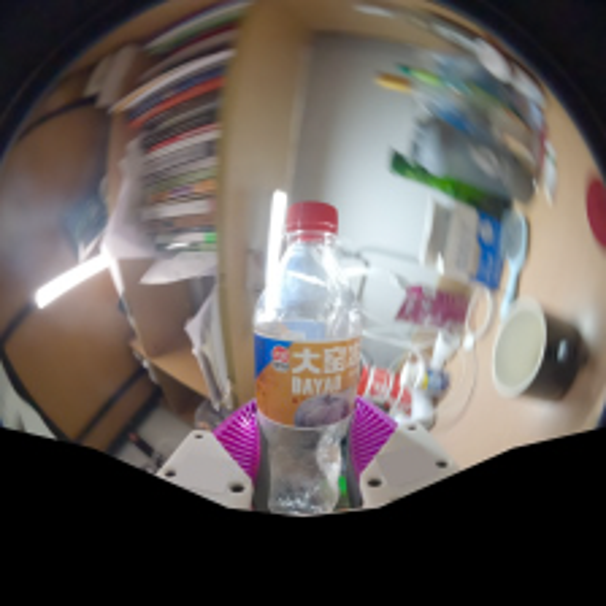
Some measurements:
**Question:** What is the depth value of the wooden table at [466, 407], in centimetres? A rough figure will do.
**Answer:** approx. 32 cm

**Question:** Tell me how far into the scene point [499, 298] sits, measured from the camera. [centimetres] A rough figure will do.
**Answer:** approx. 31 cm

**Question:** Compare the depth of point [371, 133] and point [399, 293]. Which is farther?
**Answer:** point [399, 293]

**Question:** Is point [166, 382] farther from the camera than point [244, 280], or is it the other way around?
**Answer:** point [166, 382]

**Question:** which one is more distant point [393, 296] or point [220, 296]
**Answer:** point [393, 296]

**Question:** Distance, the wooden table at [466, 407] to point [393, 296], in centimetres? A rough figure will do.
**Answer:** approx. 42 cm

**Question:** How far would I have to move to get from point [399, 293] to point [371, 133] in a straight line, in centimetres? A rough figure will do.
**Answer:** approx. 47 cm

